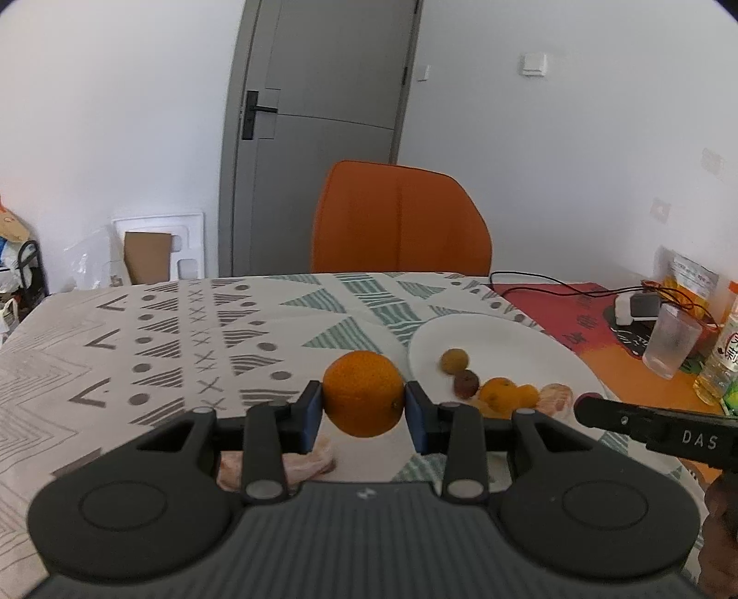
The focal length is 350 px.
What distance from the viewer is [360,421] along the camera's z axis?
0.136m

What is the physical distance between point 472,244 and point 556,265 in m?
0.320

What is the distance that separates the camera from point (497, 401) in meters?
0.260

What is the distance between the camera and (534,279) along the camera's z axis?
69.2 centimetres

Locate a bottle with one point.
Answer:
(723, 358)

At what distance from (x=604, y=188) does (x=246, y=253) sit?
4.959ft

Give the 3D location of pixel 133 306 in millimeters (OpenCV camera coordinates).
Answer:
(-281, -2, 345)

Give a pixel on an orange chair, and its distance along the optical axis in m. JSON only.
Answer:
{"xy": [399, 219], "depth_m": 0.812}

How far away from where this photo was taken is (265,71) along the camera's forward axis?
1221mm

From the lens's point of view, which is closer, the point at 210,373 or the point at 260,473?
the point at 260,473

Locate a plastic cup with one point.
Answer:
(671, 343)

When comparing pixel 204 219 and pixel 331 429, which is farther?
pixel 204 219

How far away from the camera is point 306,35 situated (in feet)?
3.921

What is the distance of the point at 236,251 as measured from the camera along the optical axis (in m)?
1.572

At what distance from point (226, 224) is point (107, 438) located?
4.849ft

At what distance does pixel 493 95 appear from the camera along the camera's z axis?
1.029 m

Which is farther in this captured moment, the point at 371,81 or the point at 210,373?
the point at 371,81

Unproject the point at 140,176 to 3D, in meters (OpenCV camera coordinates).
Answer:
(-1.015, -0.591, 1.216)

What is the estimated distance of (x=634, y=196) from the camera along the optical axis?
0.642 m

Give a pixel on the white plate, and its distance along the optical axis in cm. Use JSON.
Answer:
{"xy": [497, 341], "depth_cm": 36.0}

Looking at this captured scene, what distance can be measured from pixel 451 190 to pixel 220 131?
1.095 meters
